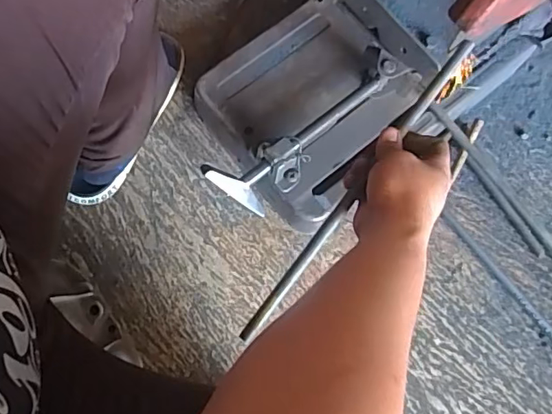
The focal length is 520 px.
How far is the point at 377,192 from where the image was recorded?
422 mm

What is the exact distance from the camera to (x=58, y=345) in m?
0.421

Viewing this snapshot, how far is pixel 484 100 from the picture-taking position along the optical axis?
786 millimetres

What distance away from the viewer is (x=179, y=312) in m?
0.696

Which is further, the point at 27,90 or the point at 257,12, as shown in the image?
the point at 257,12

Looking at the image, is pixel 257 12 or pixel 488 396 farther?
pixel 257 12

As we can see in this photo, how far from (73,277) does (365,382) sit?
1.637 feet

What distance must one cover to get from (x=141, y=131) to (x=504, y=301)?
1.720 feet

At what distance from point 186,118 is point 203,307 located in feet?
0.883

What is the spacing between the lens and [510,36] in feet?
2.315

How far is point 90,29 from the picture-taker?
0.345 m

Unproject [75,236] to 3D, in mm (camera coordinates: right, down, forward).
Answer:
(-276, 39, 704)

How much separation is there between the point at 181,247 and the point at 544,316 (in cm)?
48.9

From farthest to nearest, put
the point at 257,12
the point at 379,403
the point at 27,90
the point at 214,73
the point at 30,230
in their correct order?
1. the point at 257,12
2. the point at 214,73
3. the point at 30,230
4. the point at 27,90
5. the point at 379,403

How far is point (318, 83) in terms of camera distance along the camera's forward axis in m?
0.709

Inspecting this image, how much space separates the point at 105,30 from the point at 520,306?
0.631 metres

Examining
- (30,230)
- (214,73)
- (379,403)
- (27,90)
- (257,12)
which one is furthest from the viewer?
(257,12)

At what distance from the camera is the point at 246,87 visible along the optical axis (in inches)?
27.36

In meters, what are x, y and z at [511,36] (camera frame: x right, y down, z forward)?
(0.313, -0.230, 0.709)

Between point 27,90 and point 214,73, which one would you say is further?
point 214,73

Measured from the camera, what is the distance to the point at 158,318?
69.2cm

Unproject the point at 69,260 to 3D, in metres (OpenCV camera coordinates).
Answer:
(-0.279, 0.071, 0.693)

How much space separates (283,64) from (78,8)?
1.332ft
